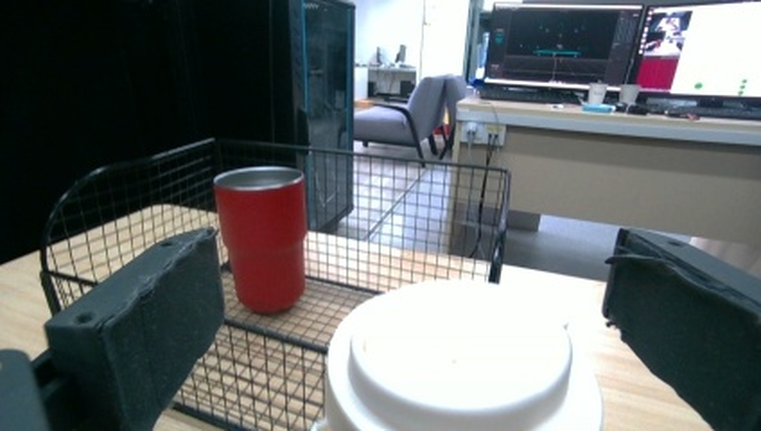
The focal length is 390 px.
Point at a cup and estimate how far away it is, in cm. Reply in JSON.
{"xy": [257, 193], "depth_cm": 34.0}
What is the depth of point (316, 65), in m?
1.661
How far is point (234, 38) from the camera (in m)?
1.345
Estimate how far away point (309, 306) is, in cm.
42.0
